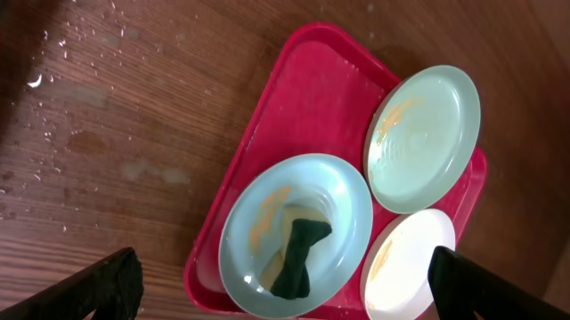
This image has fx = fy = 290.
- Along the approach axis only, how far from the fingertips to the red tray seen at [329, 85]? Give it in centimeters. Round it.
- Something like 23 cm.
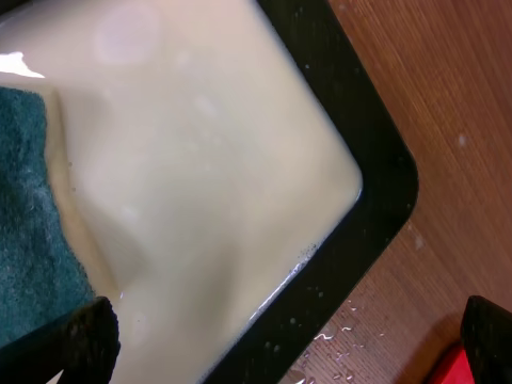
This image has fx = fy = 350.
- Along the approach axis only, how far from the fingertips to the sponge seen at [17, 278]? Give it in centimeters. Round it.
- Something like 3 cm.
